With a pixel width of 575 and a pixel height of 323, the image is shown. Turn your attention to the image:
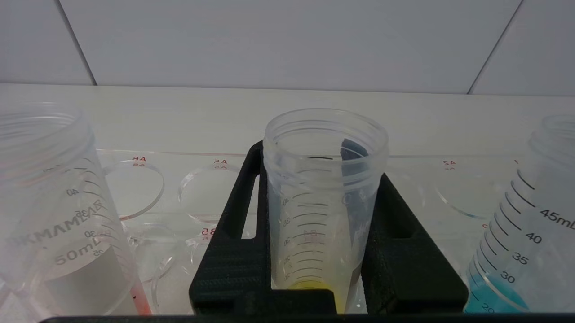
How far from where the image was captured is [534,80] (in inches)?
14.75

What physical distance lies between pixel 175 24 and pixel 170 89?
78 mm

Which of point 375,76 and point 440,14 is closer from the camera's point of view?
point 440,14

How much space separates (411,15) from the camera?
12.75 inches

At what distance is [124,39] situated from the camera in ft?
1.124

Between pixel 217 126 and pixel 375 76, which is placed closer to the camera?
pixel 217 126

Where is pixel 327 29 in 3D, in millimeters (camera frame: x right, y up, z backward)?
(50, 151, -336)

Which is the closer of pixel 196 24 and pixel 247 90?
pixel 196 24

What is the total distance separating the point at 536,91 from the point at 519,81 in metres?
0.031

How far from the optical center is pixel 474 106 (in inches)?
14.35

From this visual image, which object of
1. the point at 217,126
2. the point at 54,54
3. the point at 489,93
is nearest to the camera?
the point at 217,126

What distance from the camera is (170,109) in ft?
1.111

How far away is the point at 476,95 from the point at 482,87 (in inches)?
0.58

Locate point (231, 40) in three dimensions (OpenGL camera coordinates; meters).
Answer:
(-0.063, 0.141, -0.343)

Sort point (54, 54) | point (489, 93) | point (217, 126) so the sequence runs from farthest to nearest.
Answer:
point (489, 93) > point (54, 54) > point (217, 126)

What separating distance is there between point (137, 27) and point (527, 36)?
17.93 inches

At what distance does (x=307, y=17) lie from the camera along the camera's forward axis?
0.326 meters

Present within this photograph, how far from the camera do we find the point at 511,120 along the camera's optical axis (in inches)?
13.66

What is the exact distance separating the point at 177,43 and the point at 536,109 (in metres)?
0.457

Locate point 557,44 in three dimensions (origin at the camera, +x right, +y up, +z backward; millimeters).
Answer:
(324, 137, -342)

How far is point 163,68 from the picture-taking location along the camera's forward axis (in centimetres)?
36.9

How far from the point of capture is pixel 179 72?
1.224 ft

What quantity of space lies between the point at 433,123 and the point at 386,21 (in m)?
0.129
